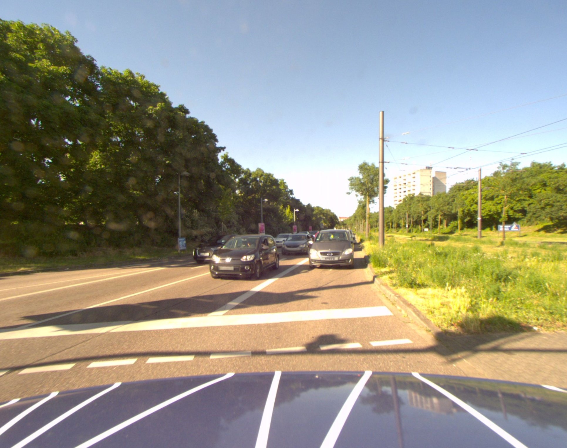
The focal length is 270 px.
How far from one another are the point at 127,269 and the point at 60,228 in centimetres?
659

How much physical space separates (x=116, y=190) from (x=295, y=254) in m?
12.1

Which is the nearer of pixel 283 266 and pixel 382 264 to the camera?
pixel 382 264

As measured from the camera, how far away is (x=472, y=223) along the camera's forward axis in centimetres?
6689

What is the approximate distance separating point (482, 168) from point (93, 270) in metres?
37.4

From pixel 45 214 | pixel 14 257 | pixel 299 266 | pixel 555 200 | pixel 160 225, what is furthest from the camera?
pixel 555 200

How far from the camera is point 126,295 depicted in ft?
23.0

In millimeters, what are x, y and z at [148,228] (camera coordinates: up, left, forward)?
(-473, 12066, 23674)

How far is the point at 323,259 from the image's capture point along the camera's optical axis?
1052 cm

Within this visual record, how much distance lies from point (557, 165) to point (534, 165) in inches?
161

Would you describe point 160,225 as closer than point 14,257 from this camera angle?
No

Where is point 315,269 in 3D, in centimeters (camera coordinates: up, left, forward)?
(-190, -133, 1110)

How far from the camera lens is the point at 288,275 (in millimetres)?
9858

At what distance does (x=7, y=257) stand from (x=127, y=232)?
19.9 ft

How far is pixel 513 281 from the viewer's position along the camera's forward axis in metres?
6.37

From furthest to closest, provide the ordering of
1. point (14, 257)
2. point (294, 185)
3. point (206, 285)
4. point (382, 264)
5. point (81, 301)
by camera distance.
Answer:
point (294, 185) > point (14, 257) > point (382, 264) > point (206, 285) > point (81, 301)

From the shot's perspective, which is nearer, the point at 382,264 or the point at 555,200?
the point at 382,264

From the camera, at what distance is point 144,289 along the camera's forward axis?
8.00 meters

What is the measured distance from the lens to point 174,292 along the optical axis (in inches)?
292

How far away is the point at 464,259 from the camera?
11326 mm

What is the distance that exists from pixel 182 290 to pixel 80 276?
636 cm

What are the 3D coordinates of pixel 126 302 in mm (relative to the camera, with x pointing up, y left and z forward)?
(-1927, 3833, 6354)

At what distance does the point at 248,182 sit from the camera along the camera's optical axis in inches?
1573
